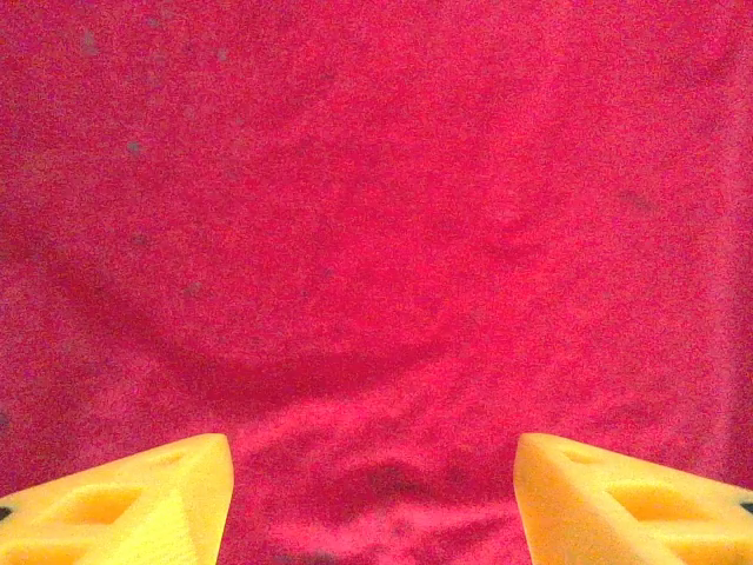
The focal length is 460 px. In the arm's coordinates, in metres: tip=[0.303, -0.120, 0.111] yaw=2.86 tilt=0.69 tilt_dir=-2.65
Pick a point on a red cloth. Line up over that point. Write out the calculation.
Red cloth: pixel (370, 240)
Going straight down, the gripper lands at: (253, 385)
Error right in the image ≈ 0.046 m
Error up in the image ≈ 0.054 m
Image right, in the arm's axes = (cos(yaw), sin(yaw)) = (cos(2.86), sin(2.86)) = (-0.961, 0.278)
Image up, in the arm's axes = (-sin(yaw), cos(yaw)) = (-0.278, -0.961)
Move = error right × image right + error up × image up = 0.046 × (-0.961, 0.278) + 0.054 × (-0.278, -0.961) = (-0.059, -0.039) m
Goal = tip + move = (0.303, -0.120) + (-0.059, -0.039) = (0.244, -0.159) m
Distance to move = √((-0.059)² + (-0.039)²) = 0.071 m
Lined up already (within 0.02 m)? 0.071 ≥ 0.02, so no
